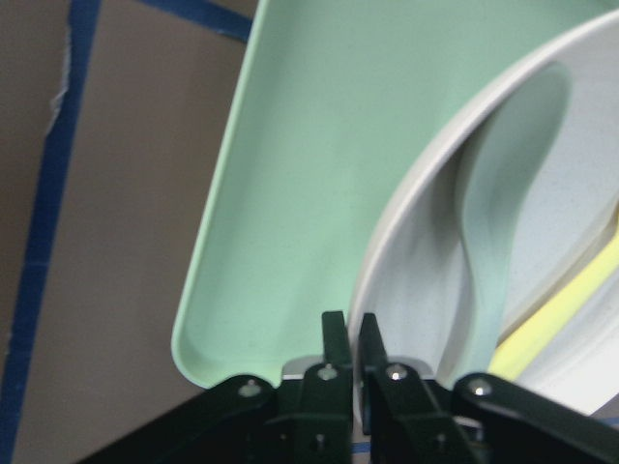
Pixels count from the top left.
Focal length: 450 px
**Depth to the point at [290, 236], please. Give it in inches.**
Approximately 9.1 in

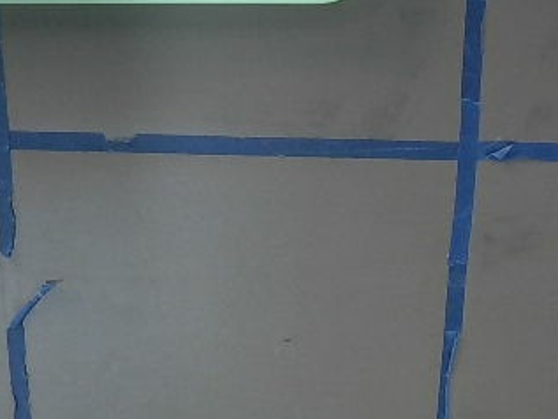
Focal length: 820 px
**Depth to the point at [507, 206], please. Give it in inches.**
Approximately 16.7 in

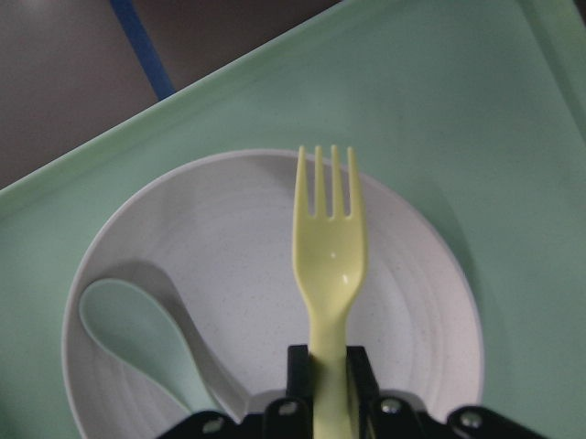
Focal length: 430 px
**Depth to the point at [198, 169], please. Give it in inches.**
Approximately 7.6 in

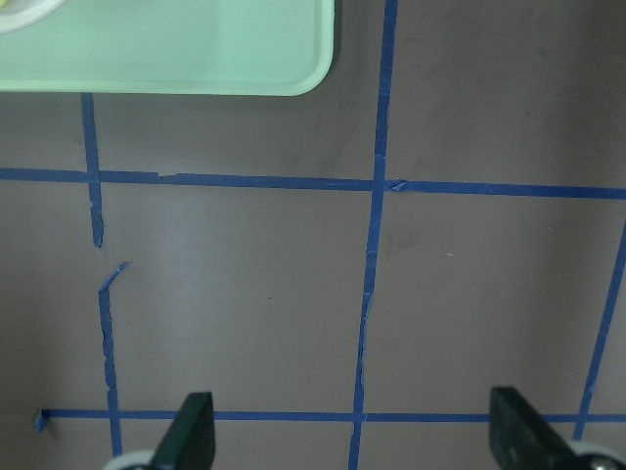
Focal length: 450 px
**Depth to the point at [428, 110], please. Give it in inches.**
Approximately 14.8 in

